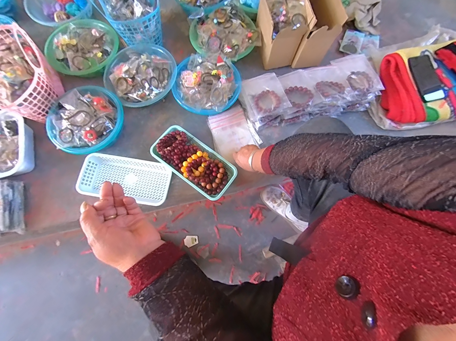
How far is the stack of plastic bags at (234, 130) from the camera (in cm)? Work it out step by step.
Edge pixels: (207, 117), (233, 162)
Real size ~ 17.5 cm
Size in pixels = sqrt((233 - 207)**2 + (162 - 117)**2) = 52 px
Focal length ~ 200 px
Depth = focal length * real size / size in pixels = 200 * 17.5 / 52 = 67.3 cm
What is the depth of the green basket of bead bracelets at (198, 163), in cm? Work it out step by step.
Edge pixels: (160, 136), (228, 187)
Real size ~ 26.7 cm
Size in pixels = sqrt((228 - 160)**2 + (187 - 136)**2) = 85 px
Depth = focal length * real size / size in pixels = 200 * 26.7 / 85 = 62.8 cm
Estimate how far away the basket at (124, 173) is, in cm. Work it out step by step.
Edge pixels: (79, 172), (169, 187)
Real size ~ 28.4 cm
Size in pixels = sqrt((169 - 79)**2 + (187 - 172)**2) = 91 px
Depth = focal length * real size / size in pixels = 200 * 28.4 / 91 = 62.4 cm
